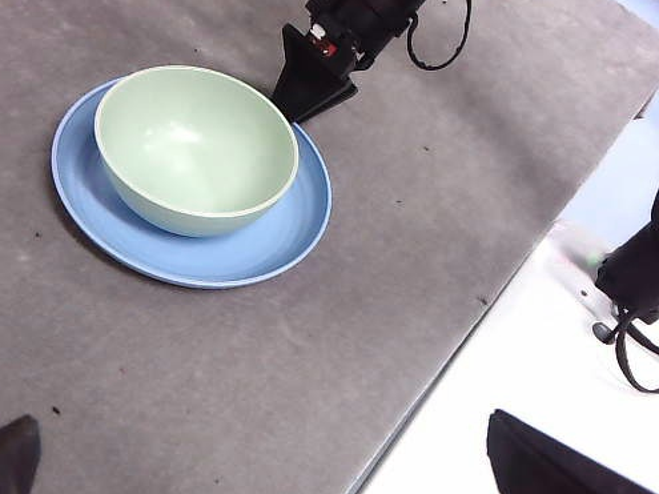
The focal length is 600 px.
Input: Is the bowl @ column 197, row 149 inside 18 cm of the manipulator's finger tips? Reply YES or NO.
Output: NO.
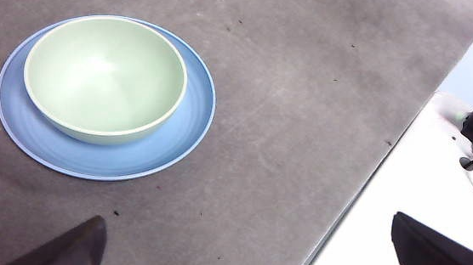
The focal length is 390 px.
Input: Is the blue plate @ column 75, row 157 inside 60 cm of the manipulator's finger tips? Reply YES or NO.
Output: YES.
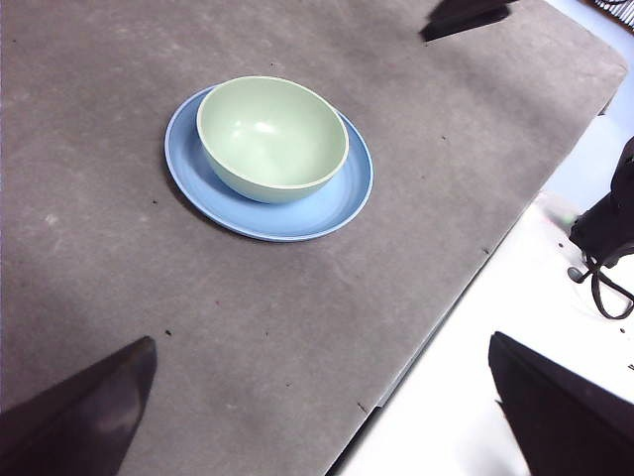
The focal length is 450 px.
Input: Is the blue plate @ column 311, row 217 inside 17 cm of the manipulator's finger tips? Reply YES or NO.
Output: NO.
